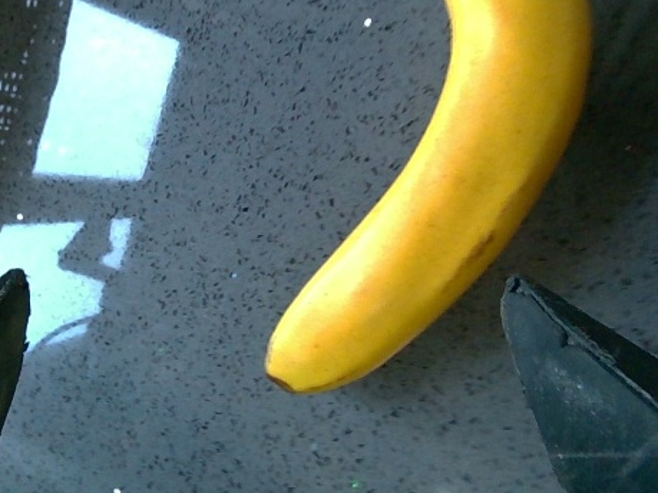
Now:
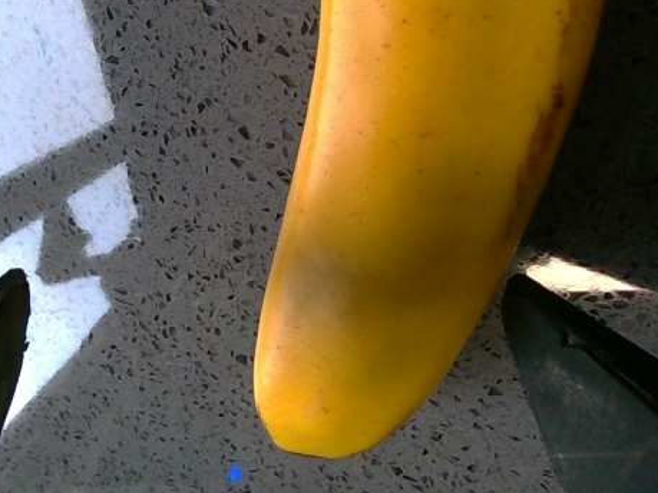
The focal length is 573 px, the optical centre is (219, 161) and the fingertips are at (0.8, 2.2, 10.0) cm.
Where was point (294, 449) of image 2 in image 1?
[279, 374]
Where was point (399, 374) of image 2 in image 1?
[364, 339]
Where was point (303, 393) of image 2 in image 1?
[309, 331]
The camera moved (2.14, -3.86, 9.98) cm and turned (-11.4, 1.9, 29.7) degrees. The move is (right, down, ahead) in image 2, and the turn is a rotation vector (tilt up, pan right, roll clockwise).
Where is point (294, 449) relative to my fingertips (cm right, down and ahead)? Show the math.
Same point in image 1: (279, 374)
Lens distortion: small
Without the rotation = (279, 374) rotated by (11.4, -1.9, -29.7) degrees = (323, 207)
Disparity in y = 207 - 449 = -242 px
Pixels from centre = 207 - 161 = 46 px
Depth = (focal length · move down - pixels from centre · move ahead) / disparity = (573 · (-3.86) - 46 · 9.98) / (-242) = (-2211.78 - 459.08) / (-242) = -2670.86 / (-242) = 11.0 cm
Right of the camera = (x - centre x) · depth / focal length = (294 - 219) · 11.0 / 573 = 1.4 cm
Down from the camera = (y - centre y) · depth / focal length = (449 - 161) · 11.0 / 573 = 5.5 cm
From the fingertips = (right, down, depth) - fingertips = (1.4, 5.5, 11.0) - (0.8, 2.2, 10.0) = (0.6, 3.3, 1.0) cm
Between the fingers? no
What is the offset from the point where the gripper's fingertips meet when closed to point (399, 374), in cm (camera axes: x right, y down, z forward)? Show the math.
Same point in image 1: (364, 339)
Lens distortion: small
Without the rotation = (364, 339) rotated by (11.4, -1.9, -29.7) degrees = (379, 138)
Disparity in y = 138 - 374 = -236 px
Pixels from centre = 138 - 161 = -23 px
Depth = (focal length · move down - pixels from centre · move ahead) / disparity = (573 · (-3.86) - (-23) · 9.98) / (-236) = (-2211.78 - (-229.54)) / (-236) = -1982.24 / (-236) = 8.4 cm
Right of the camera = (x - centre x) · depth / focal length = (399 - 219) · 8.4 / 573 = 2.6 cm
Down from the camera = (y - centre y) · depth / focal length = (374 - 161) · 8.4 / 573 = 3.1 cm
From the fingertips = (right, down, depth) - fingertips = (2.6, 3.1, 8.4) - (0.8, 2.2, 10.0) = (1.8, 0.9, -1.6) cm
Between the fingers? yes
